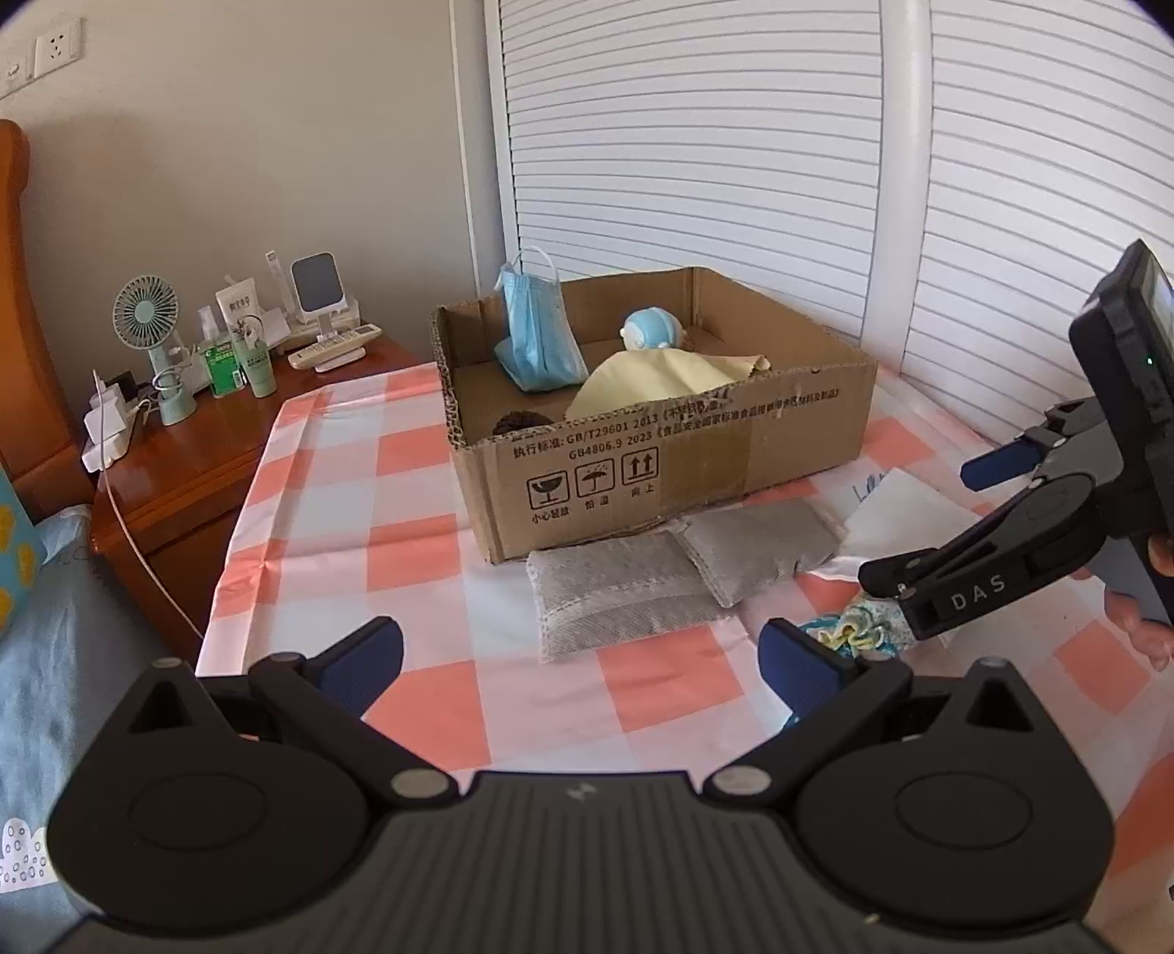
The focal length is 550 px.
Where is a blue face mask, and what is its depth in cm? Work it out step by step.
Pixel: (540, 352)
Edge pixels: (511, 265), (550, 390)
Apparent span = √((550 - 511)² + (390 - 265)²) = 131 px
Physical span ≈ 9.7 cm
Depth = focal length × physical span / apparent span = 550 × 9.7 / 131 = 40.7 cm
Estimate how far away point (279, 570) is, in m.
0.288
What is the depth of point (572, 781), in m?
0.061
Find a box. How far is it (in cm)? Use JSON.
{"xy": [621, 472], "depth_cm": 27.5}
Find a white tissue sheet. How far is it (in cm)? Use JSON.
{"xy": [902, 514], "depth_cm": 27.8}
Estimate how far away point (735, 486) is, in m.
0.307
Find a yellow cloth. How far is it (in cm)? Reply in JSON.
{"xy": [625, 379], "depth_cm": 37.7}
